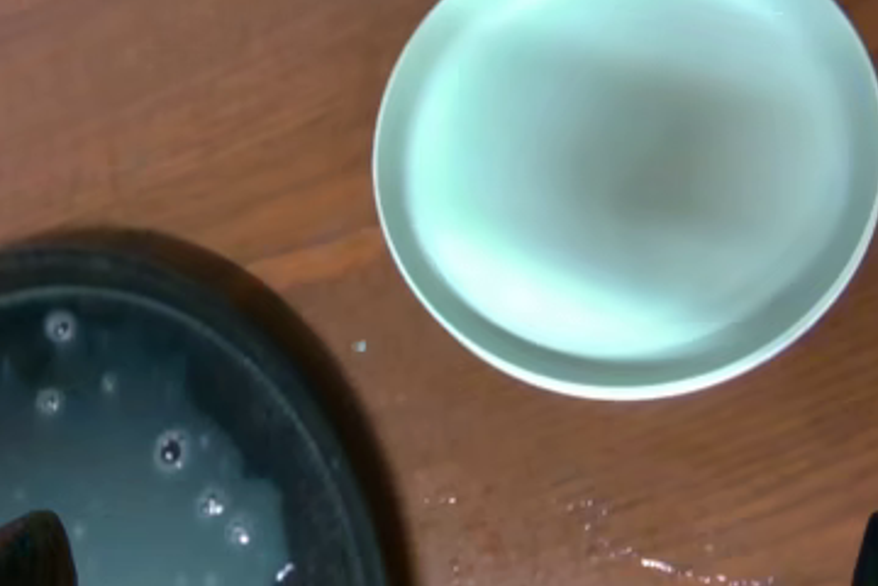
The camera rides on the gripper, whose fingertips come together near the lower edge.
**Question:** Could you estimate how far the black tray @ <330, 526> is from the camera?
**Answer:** 30.3 cm

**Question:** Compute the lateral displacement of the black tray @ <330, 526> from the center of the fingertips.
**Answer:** left by 4.7 cm

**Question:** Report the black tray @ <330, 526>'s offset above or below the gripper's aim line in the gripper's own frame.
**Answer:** down by 13.7 cm

